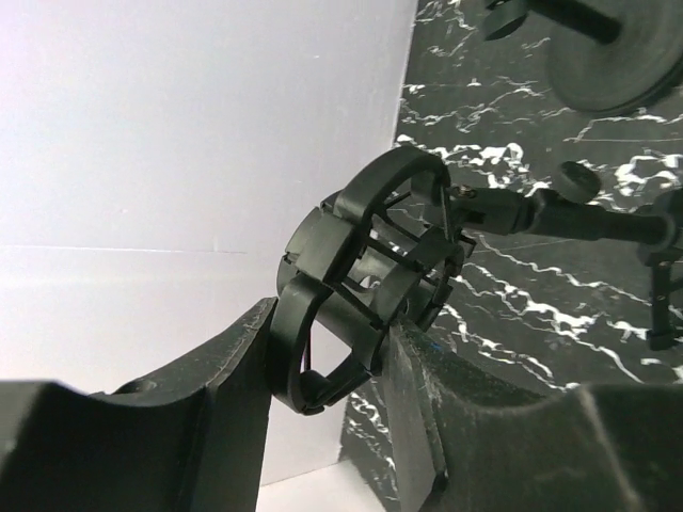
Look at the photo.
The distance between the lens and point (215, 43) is 45.7 centimetres.
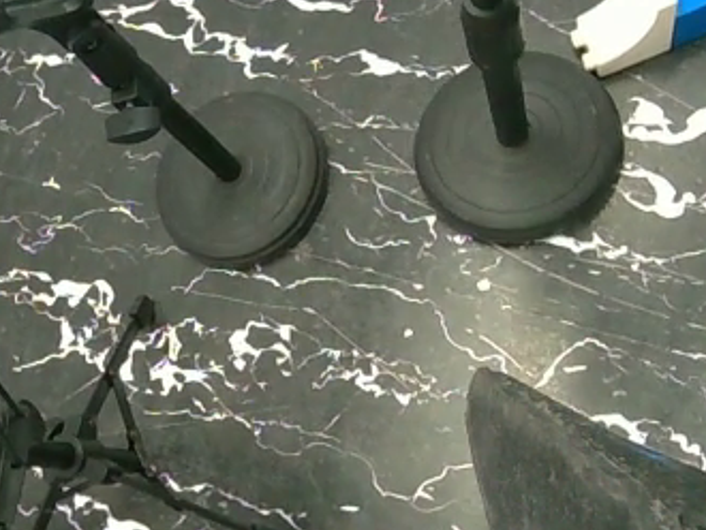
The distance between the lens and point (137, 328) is 52.6 centimetres.
